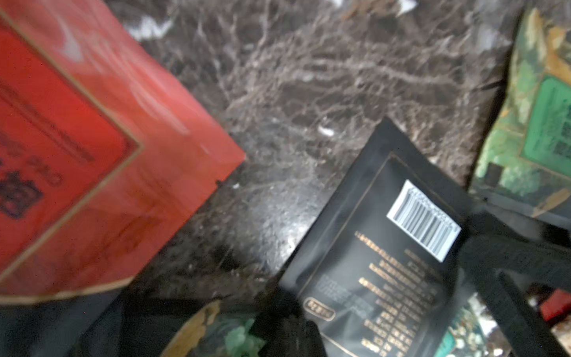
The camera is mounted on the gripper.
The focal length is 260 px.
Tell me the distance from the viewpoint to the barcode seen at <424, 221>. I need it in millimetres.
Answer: It's roughly 108 mm from the lens.
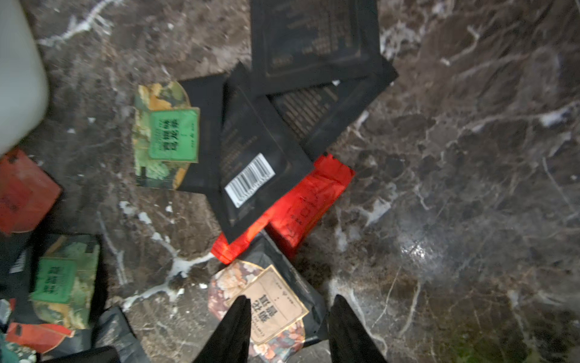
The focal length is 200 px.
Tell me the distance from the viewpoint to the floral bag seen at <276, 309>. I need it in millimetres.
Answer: It's roughly 142 mm from the lens.
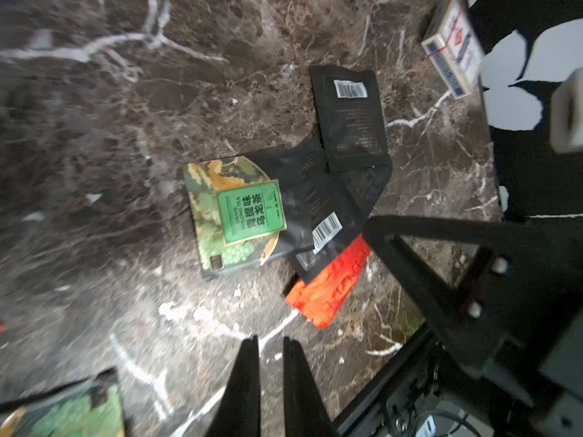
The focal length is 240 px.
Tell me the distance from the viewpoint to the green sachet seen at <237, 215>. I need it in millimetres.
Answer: It's roughly 179 mm from the lens.
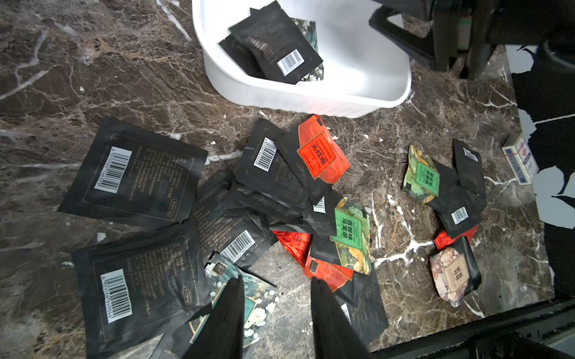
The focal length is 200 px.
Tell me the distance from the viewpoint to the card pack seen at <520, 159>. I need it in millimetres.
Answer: It's roughly 422 mm from the lens.
